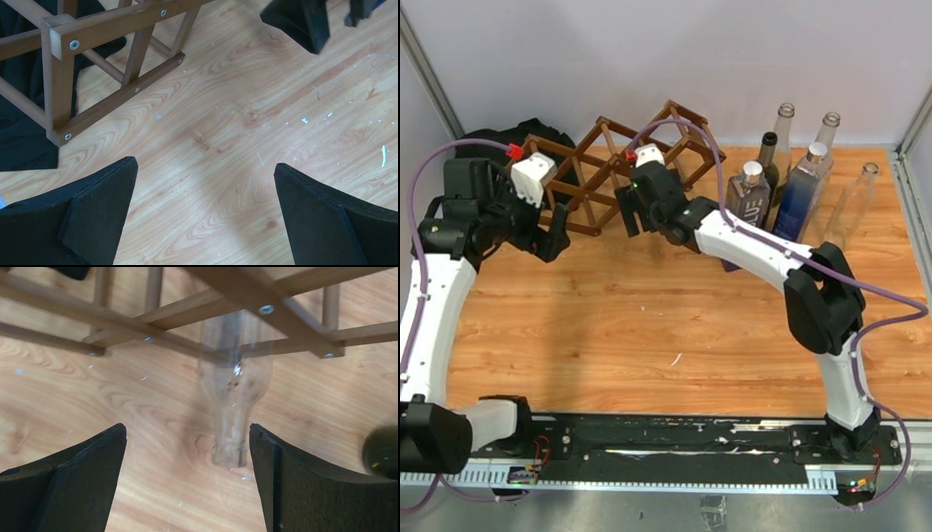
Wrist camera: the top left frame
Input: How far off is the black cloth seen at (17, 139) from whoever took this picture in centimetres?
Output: 35.7 cm
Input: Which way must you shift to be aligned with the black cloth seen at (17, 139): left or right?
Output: left
